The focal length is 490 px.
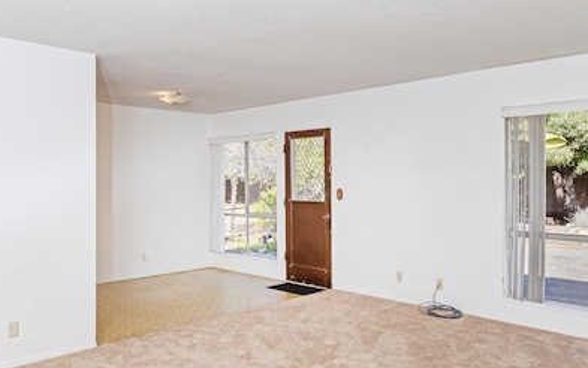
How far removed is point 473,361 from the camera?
11.7 ft

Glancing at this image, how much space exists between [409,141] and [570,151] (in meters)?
2.89

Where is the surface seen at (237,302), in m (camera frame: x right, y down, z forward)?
(-0.62, 1.29, 5.31)

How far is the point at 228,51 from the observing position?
3895 mm

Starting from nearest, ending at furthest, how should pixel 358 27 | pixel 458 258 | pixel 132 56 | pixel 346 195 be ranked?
pixel 358 27 < pixel 132 56 < pixel 458 258 < pixel 346 195

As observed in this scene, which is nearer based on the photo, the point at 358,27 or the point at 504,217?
the point at 358,27

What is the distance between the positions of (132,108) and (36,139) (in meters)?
3.11

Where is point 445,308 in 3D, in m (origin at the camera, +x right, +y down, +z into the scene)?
(1.49, 1.23, 4.86)

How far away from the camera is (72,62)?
12.5 ft

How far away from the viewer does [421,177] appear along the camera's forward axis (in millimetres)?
5140

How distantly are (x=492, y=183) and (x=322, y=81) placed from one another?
1.97 m

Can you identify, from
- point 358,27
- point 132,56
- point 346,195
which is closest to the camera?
point 358,27

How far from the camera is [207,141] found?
24.4 ft

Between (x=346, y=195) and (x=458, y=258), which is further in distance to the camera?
(x=346, y=195)

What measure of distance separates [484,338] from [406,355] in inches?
32.2

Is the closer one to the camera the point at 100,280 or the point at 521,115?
the point at 521,115

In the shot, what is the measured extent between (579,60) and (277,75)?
2.64 meters

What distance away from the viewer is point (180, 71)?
4.54 meters

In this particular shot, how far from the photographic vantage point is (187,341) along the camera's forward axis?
13.2 feet

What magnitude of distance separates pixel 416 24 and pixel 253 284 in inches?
158

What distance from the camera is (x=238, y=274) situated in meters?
6.97

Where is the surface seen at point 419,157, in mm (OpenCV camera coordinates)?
(1322, -277, 5153)

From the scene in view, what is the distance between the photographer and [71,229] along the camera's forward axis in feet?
12.5
